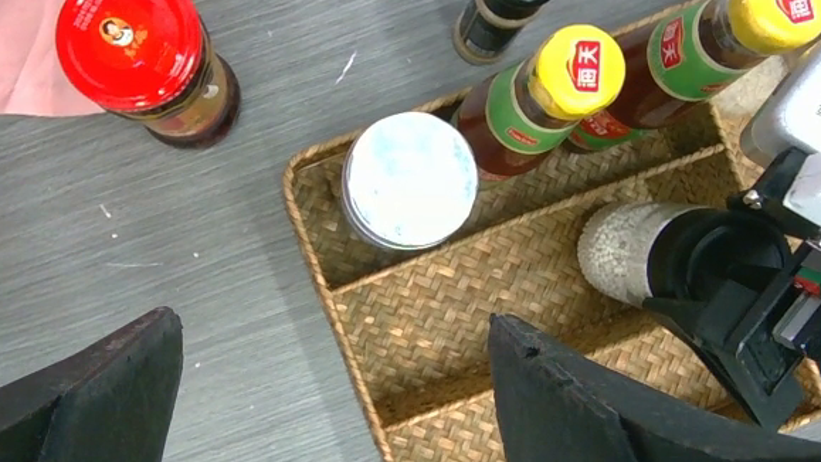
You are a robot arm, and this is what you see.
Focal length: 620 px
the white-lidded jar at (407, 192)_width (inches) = 2
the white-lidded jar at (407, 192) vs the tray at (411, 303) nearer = white-lidded jar
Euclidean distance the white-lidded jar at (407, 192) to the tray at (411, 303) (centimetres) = 16
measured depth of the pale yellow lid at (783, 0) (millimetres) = 219
